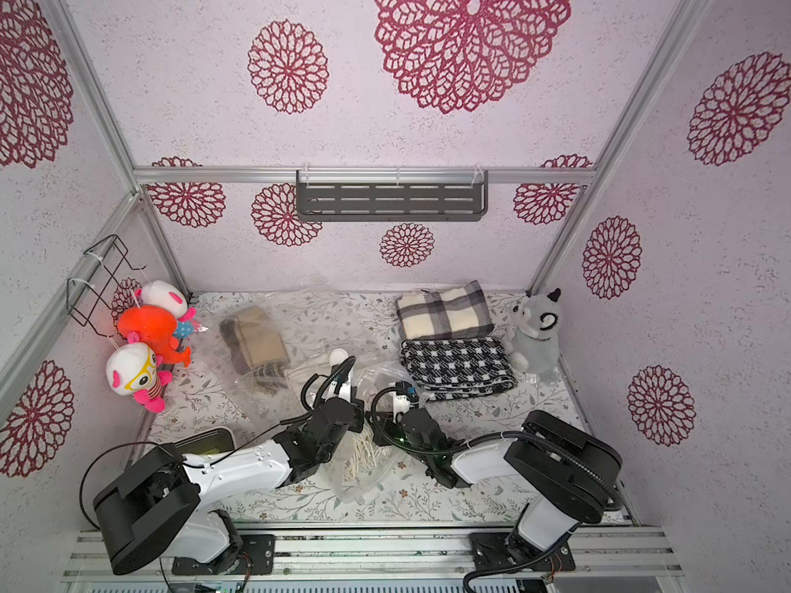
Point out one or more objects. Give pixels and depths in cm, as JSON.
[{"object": "grey cream plaid scarf", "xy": [462, 310], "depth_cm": 109.9}, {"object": "brown beige scarf", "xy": [251, 336], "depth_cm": 105.5}, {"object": "grey plush toy", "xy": [531, 339], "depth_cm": 96.2}, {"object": "white plush with yellow glasses", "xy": [133, 369], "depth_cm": 81.4}, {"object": "black wire basket", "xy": [91, 291], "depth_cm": 76.6}, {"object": "red octopus plush", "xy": [157, 329], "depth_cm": 91.0}]
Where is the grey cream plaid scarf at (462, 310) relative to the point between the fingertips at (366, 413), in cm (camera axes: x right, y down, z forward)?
30.0, -26.1, 19.9
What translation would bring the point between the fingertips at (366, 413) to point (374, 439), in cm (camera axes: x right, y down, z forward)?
1.2, 3.7, -8.9
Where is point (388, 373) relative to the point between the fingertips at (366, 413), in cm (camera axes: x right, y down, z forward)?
4.5, -10.8, -8.2
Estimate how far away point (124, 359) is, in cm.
81.9
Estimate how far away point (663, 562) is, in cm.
74.8
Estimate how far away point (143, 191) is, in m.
0.966
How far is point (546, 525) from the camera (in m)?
0.582
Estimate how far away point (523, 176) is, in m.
0.940
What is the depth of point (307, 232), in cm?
110.0
